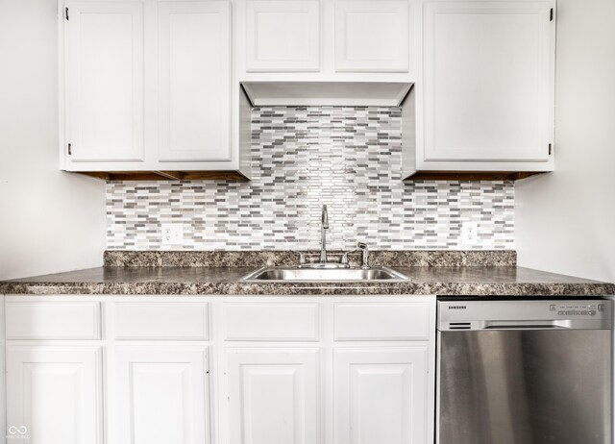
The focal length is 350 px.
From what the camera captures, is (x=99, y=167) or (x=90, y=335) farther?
(x=99, y=167)

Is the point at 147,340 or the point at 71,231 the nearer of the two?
the point at 147,340

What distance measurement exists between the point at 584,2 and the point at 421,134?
0.85 meters

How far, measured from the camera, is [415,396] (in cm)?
137

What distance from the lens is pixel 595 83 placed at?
1433 mm

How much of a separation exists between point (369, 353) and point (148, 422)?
92 cm

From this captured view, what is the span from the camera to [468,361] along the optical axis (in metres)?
1.35

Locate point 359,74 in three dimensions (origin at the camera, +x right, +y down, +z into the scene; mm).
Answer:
(247, -695, 1642)

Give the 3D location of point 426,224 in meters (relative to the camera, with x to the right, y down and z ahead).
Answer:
(0.67, 0.01, 1.97)

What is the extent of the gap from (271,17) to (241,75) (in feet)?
0.98

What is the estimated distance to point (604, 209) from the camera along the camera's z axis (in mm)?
1375

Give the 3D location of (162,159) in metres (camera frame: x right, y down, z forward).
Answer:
(-0.69, -0.30, 1.66)

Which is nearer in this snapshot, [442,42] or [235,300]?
[235,300]

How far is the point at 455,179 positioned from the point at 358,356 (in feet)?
3.72

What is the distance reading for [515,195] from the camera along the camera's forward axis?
6.46 feet

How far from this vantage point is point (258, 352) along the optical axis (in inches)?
54.2

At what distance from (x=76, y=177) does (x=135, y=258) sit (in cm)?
51

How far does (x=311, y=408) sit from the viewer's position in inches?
54.1

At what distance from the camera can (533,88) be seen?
1.64 meters

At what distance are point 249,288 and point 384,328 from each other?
0.56m

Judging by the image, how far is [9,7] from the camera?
4.69ft
